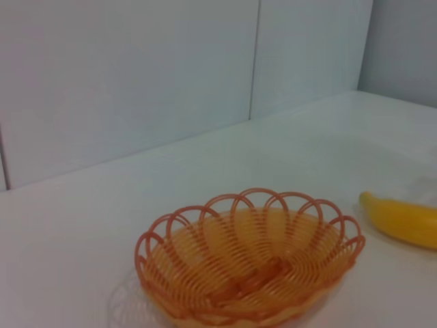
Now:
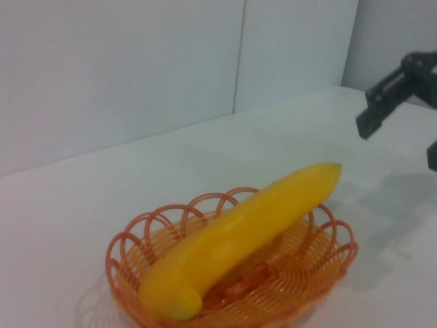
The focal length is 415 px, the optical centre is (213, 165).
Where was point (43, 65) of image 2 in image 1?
[69, 85]
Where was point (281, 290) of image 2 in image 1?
[295, 282]
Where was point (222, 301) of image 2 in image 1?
[240, 293]
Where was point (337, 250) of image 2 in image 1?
[346, 243]
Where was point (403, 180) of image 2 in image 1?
[415, 177]
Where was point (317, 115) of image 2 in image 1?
[331, 118]
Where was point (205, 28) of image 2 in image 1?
[217, 41]
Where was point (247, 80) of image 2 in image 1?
[260, 88]
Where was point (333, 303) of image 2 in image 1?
[344, 293]
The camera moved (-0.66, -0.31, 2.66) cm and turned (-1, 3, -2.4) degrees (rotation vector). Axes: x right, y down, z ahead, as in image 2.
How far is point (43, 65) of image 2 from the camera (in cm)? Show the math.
Same point in image 1: (69, 85)
Lens distortion: small
Without the rotation = (69, 85) rotated by (1, -3, 2.4) degrees = (47, 69)
Parallax in x = 47 - 43 = 4 px, too small to triangulate
Estimated depth ≈ 40.4 cm
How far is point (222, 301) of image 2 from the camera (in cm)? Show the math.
Same point in image 1: (240, 293)
Lens distortion: small
Without the rotation = (240, 293) rotated by (1, -3, 2.4) degrees = (213, 285)
Parallax in y = 285 - 301 = -16 px
Pixels from centre = 285 - 165 = 120 px
Depth = (focal length * move down - pixels from centre * move ahead) / parallax = (415 * (-0.31) - 120 * 2.66) / (-16) = (-128.65 - 319.2) / (-16) = -447.85 / (-16) = 28.0 cm
